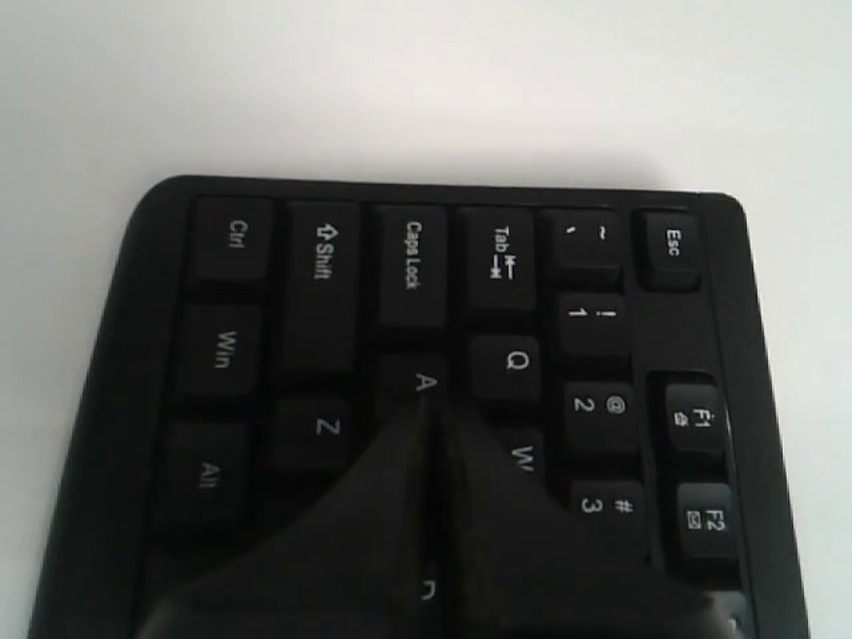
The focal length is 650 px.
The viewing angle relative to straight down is 16 deg.
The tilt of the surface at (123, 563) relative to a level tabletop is 7 deg.
